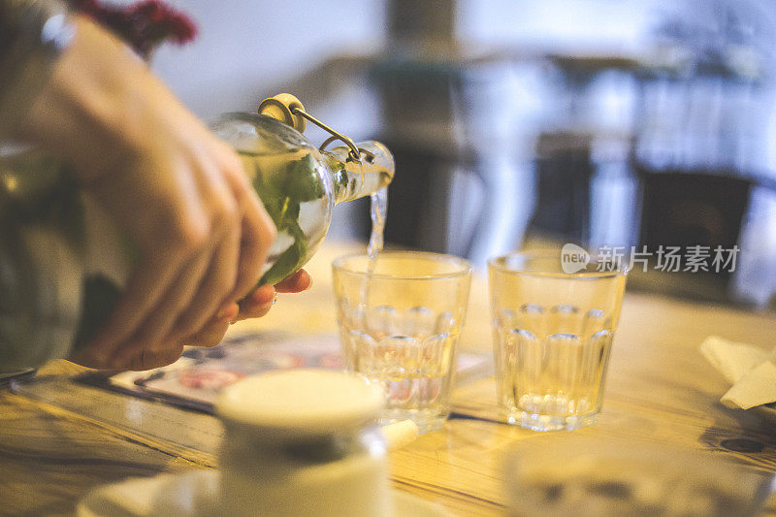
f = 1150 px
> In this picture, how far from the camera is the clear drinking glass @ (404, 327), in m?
0.650 m.
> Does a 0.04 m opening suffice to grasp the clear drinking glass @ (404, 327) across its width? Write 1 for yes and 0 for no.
0
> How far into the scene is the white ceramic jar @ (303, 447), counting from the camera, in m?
0.431 m.
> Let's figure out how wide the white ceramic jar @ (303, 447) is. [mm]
61 mm.
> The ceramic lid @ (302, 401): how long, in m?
0.063 m.
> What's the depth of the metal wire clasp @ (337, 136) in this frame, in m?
0.638 m.
